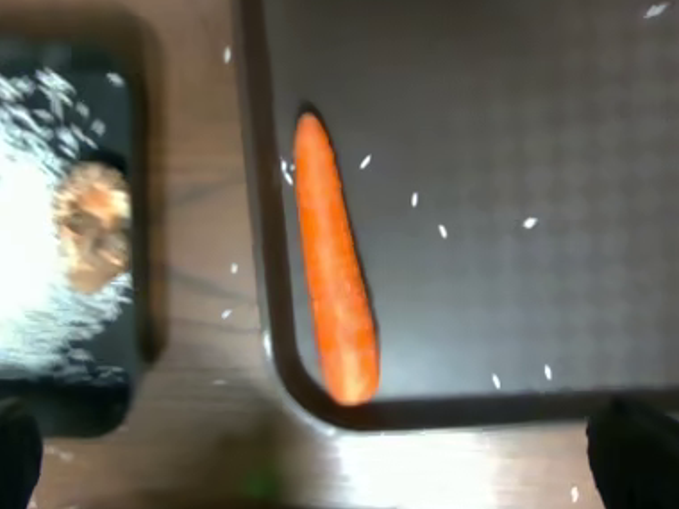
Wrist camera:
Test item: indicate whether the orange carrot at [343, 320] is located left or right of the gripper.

right

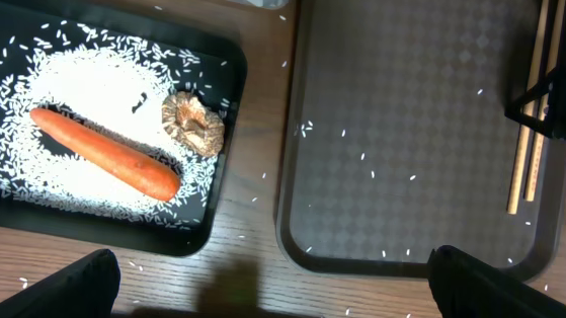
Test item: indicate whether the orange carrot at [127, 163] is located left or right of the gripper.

left

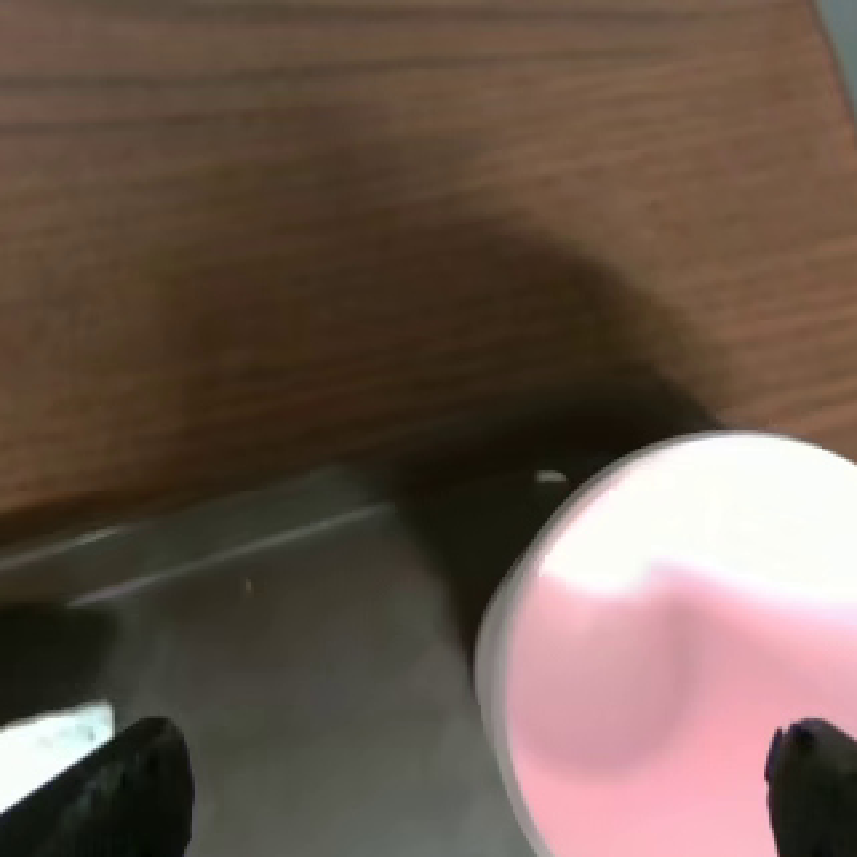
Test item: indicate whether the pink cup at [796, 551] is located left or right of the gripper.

right

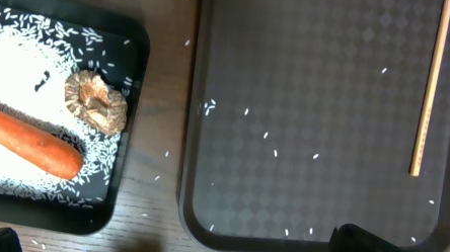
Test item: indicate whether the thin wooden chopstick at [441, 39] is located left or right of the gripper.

right

